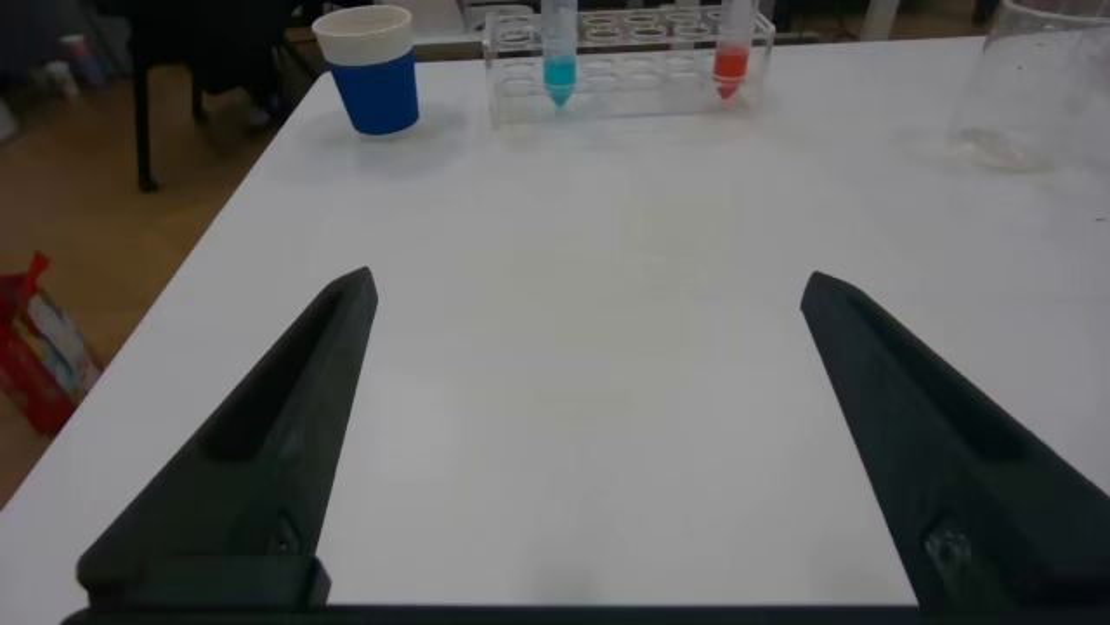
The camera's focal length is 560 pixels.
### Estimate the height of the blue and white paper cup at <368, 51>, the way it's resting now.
0.091 meters

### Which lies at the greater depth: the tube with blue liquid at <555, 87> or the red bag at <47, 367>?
the red bag

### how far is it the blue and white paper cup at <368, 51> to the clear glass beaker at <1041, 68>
0.467 meters

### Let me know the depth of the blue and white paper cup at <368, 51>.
0.424 meters

